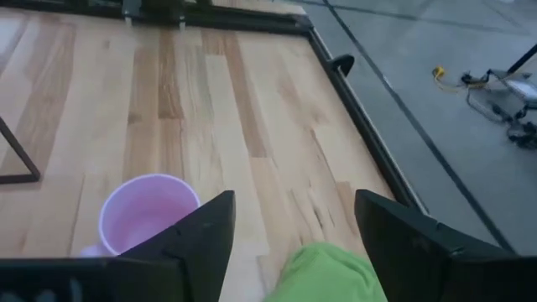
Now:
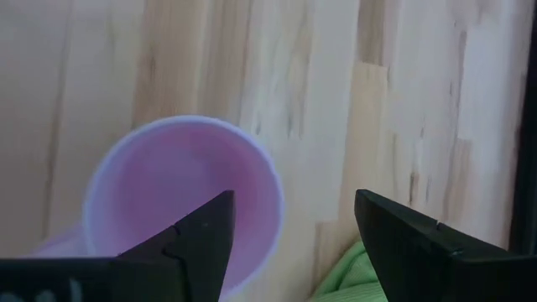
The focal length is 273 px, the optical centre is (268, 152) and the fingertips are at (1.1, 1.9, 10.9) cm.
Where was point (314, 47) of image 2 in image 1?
[222, 157]
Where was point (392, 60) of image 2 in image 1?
[272, 153]
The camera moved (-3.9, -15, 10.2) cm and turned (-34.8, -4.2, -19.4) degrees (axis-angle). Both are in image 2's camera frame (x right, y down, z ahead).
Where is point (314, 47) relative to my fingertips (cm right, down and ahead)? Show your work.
Same point in image 1: (222, 157)
Lens distortion: small
Corrected for the turn = (222, 157) rotated by (34.8, 4.2, 19.4) degrees = (269, -43)
Disparity in y = -43 - 47 = -90 px
Pixels from centre = -43 - 152 = -195 px
Depth = (focal length · move down - pixels from centre · move ahead) / disparity = (273 · (-15) - (-195) · 10.2) / (-90) = (-4095 - (-1989)) / (-90) = -2106 / (-90) = 23.4 cm
Right of the camera = (x - centre x) · depth / focal length = (314 - 268) · 23.4 / 273 = 3.9 cm
Down from the camera = (y - centre y) · depth / focal length = (47 - 152) · 23.4 / 273 = -9.0 cm
From the fingertips = (right, down, depth) - fingertips = (3.9, -9.0, 23.4) - (1.1, 1.9, 10.9) = (2.8, -10.9, 12.5) cm
If I closed now, would that point be between the fingertips? no
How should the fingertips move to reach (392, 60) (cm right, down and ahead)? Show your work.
Same point in image 1: (272, 153)
Lens distortion: small
Corrected for the turn = (272, 153) rotated by (34.8, 4.2, 19.4) degrees = (327, -27)
Disparity in y = -27 - 60 = -87 px
Pixels from centre = -27 - 152 = -179 px
Depth = (focal length · move down - pixels from centre · move ahead) / disparity = (273 · (-15) - (-179) · 10.2) / (-87) = (-4095 - (-1825.8)) / (-87) = -2269.2 / (-87) = 26.1 cm
Right of the camera = (x - centre x) · depth / focal length = (392 - 268) · 26.1 / 273 = 11.9 cm
Down from the camera = (y - centre y) · depth / focal length = (60 - 152) · 26.1 / 273 = -8.8 cm
From the fingertips = (right, down, depth) - fingertips = (11.9, -8.8, 26.1) - (1.1, 1.9, 10.9) = (10.8, -10.7, 15.2) cm
If I closed now, would that point be between the fingertips? no
